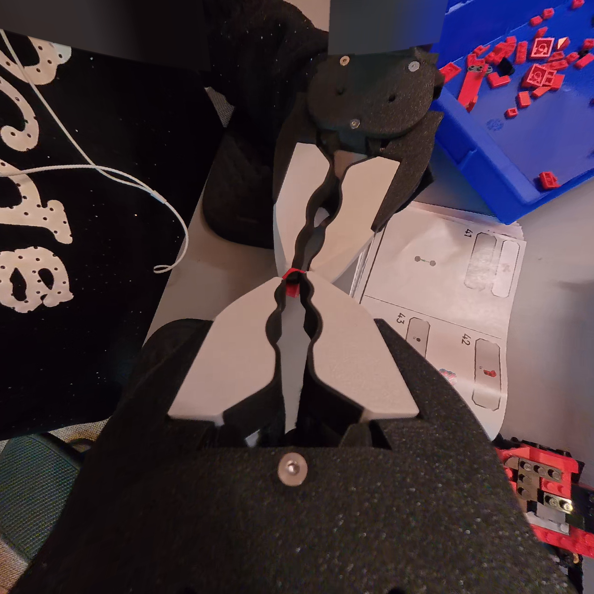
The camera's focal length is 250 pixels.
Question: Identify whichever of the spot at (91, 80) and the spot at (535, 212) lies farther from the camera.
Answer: the spot at (535, 212)

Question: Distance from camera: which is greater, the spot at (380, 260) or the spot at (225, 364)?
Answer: the spot at (380, 260)

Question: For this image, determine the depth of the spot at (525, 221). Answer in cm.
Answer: 22.8 centimetres

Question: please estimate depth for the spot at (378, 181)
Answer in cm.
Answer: 14.0 centimetres

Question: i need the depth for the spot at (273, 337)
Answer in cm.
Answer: 9.7 centimetres

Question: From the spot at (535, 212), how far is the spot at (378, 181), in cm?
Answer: 19.6 centimetres

